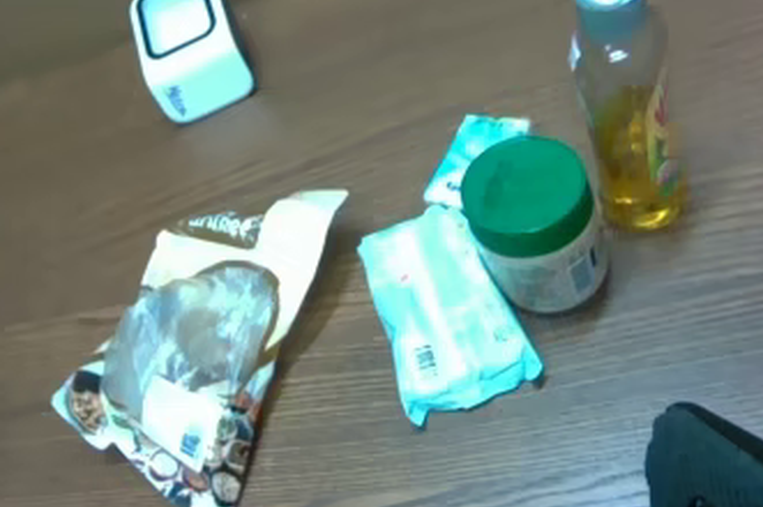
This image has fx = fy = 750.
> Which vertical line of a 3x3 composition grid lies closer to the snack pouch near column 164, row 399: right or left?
left
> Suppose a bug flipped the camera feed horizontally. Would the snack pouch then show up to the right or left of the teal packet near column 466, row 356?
right
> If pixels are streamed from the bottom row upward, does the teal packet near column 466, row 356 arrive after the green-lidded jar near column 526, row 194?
no
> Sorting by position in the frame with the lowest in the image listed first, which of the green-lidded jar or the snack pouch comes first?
the snack pouch
